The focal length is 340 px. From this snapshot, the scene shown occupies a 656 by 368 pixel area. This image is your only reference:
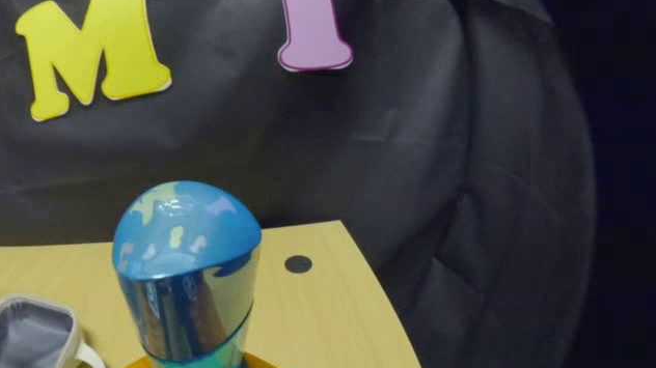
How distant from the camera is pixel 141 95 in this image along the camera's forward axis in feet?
1.980

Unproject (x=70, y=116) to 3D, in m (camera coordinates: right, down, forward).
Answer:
(-0.528, -0.193, 0.570)

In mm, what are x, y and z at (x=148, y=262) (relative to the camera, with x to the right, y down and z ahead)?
(-35, 17, 58)

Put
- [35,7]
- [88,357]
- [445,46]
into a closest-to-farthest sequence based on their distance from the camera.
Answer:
1. [88,357]
2. [35,7]
3. [445,46]

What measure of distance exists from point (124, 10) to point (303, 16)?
1.169 ft

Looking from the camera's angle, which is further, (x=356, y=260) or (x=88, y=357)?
(x=356, y=260)

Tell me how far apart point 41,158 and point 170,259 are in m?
0.799

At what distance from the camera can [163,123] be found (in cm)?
63.3

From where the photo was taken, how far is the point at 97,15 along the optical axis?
19.90 inches

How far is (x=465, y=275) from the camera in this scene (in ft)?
3.058

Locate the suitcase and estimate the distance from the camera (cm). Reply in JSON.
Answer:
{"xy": [43, 337], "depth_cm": 34.7}

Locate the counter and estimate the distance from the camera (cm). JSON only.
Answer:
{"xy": [345, 326], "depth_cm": 51.8}

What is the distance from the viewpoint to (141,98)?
0.605 meters

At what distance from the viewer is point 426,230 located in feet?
3.119

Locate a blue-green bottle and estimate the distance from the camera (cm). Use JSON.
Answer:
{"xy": [189, 294], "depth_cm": 6.1}

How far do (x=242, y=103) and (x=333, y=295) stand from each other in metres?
0.455

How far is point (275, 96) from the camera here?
677 millimetres

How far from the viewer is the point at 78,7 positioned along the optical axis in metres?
0.486

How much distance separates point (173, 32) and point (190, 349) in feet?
2.238
